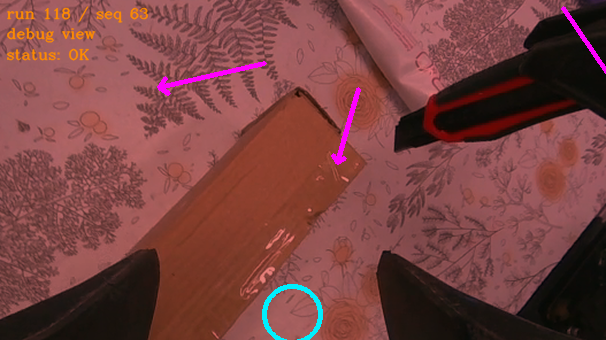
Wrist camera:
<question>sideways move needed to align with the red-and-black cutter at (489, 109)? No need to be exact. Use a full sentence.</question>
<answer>Centering the tool tip on the red-and-black cutter at (489, 109) calls for a sideways translation of 10 centimetres to the right.</answer>
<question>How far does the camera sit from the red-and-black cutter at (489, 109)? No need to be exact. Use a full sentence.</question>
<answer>The range from the camera to the red-and-black cutter at (489, 109) is 20 centimetres.</answer>
